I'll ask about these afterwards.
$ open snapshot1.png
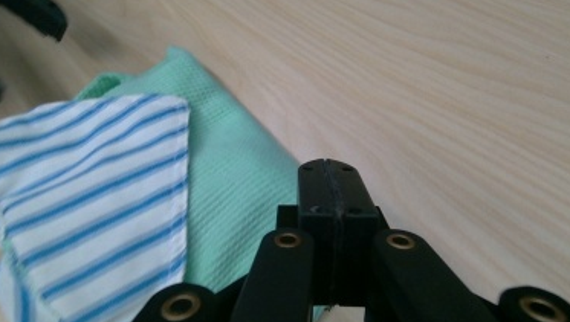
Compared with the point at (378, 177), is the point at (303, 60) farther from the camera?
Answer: Yes.
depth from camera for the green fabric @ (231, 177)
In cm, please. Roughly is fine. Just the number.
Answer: 16
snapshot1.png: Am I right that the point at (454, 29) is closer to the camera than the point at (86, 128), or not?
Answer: No.
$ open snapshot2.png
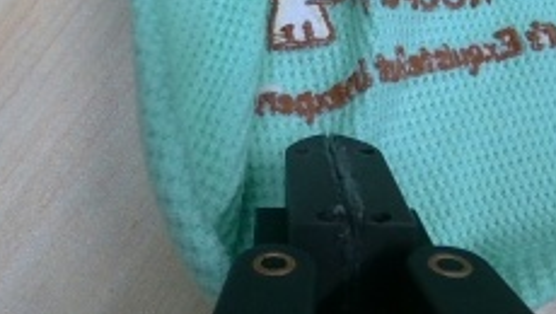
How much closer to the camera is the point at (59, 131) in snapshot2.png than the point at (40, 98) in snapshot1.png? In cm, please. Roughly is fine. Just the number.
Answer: 10
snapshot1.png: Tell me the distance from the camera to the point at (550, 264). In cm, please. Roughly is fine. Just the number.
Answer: 14
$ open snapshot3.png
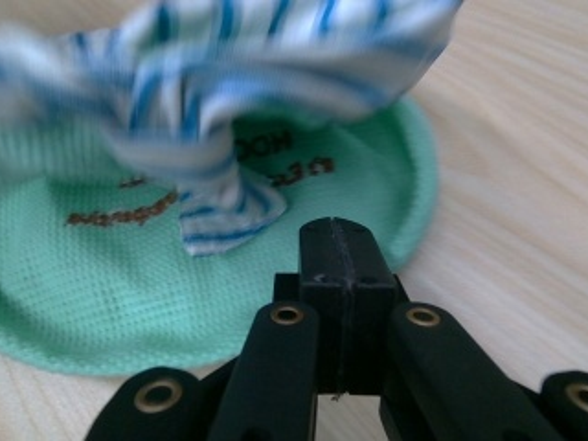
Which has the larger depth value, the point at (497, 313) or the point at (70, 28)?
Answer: point at (70, 28)
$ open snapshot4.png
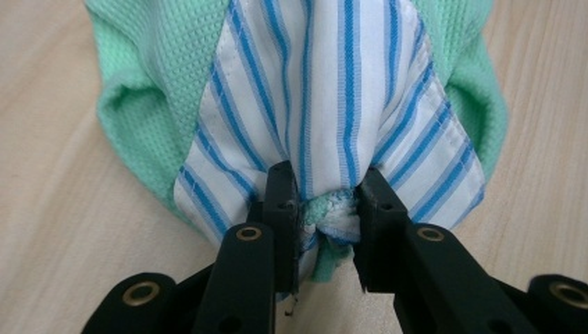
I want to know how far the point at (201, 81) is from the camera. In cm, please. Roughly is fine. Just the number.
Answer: 10
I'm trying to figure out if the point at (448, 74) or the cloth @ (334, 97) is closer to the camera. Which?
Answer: cloth @ (334, 97)
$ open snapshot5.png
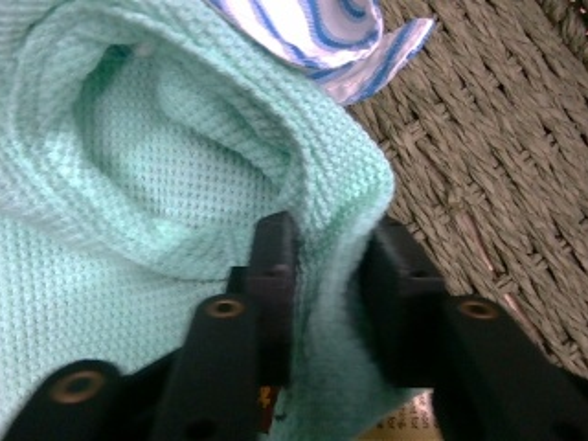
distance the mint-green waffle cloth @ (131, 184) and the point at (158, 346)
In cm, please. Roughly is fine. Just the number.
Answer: 4
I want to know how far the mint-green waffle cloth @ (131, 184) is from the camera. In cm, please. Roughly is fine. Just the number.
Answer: 10
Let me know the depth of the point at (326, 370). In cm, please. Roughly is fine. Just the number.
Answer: 9
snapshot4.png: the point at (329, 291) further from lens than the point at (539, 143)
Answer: No.
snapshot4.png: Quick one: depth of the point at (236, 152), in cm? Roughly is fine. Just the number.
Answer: 10
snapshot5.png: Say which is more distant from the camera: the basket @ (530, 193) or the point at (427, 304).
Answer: basket @ (530, 193)
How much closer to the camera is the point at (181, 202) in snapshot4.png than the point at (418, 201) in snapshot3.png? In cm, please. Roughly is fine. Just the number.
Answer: 3
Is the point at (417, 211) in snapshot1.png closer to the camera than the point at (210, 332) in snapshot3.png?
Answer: No.
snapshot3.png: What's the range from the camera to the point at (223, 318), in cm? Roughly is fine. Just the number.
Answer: 10
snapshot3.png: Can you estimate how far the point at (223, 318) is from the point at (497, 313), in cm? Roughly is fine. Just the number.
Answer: 8
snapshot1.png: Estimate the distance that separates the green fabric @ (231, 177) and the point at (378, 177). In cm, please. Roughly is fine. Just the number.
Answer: 7
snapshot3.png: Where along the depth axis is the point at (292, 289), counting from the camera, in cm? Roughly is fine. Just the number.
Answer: 9
